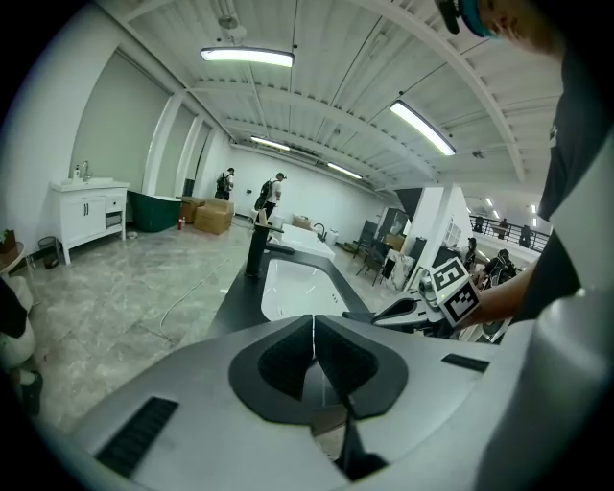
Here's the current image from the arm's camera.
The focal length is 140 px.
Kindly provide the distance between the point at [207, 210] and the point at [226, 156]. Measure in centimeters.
They're about 312.2 centimeters apart.

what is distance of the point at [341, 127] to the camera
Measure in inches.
Its depth is about 100.7 inches.

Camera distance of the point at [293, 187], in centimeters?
482.4 centimeters.

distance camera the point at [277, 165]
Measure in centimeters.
Somewhere near 461.3 centimeters.

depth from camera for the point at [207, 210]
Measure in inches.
Roughly 102.0 inches.

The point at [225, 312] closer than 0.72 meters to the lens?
yes

